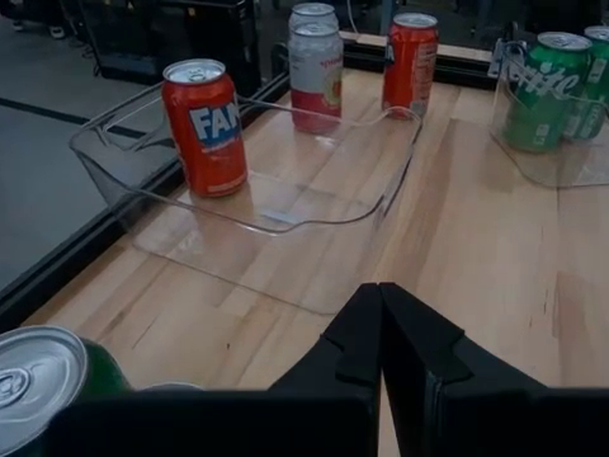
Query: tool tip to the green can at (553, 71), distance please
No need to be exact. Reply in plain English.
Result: 43 centimeters.
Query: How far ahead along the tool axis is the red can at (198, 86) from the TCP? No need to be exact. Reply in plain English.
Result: 27 centimeters forward.
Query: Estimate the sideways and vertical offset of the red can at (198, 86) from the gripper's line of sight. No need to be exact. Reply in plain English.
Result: Shift it 13 centimeters left and 5 centimeters up.
